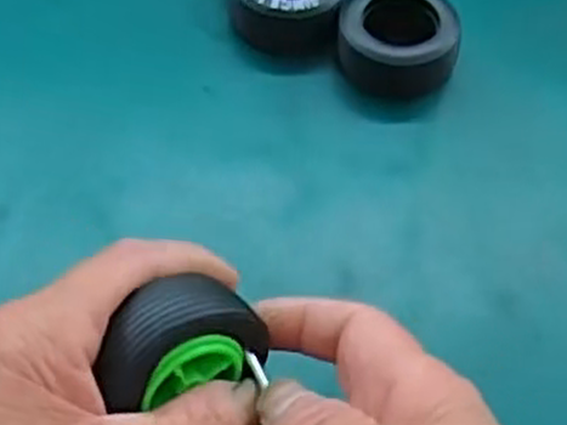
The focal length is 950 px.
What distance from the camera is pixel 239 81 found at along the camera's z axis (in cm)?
38.9

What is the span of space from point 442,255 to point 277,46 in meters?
0.12

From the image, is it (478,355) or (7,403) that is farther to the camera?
(478,355)

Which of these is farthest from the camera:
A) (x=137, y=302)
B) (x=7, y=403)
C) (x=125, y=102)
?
(x=125, y=102)

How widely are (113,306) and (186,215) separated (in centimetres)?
10.3

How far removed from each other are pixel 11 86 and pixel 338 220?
0.14 metres

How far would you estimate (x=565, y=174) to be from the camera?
36.5 centimetres

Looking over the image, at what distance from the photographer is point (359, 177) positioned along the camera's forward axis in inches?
14.24

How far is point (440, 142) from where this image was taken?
1.221 ft

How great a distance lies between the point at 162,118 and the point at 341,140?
70 mm

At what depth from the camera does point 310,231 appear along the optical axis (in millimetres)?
345

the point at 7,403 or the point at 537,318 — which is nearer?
the point at 7,403

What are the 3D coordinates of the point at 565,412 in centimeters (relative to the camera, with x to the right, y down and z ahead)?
(9.3, 6.6, 30.2)

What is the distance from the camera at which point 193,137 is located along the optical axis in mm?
369

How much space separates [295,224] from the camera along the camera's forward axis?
0.35 meters

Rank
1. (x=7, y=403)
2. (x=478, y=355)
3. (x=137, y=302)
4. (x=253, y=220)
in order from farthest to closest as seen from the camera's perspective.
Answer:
(x=253, y=220), (x=478, y=355), (x=137, y=302), (x=7, y=403)

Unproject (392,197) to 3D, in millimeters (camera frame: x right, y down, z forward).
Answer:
(41, -6, 356)

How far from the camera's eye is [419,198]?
35.6 centimetres

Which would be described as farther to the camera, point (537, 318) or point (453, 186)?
point (453, 186)

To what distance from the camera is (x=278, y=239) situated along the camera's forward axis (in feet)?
1.12

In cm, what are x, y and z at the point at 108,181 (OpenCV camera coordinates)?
(-6.4, -1.1, 35.6)

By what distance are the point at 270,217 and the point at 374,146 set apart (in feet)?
0.18

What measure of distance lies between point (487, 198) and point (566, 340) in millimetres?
65
